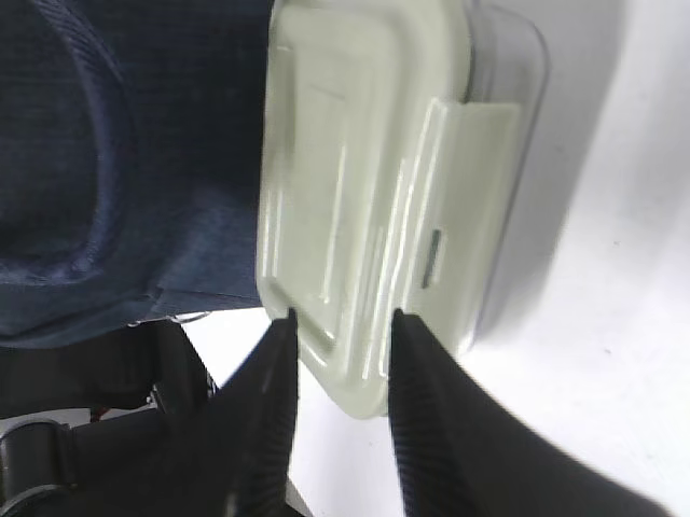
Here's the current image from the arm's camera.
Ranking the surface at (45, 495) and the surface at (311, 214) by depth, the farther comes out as the surface at (45, 495).
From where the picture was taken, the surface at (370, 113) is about 145 mm away.
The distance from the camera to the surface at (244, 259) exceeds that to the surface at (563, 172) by 96 mm.
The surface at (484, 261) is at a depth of 165 mm.
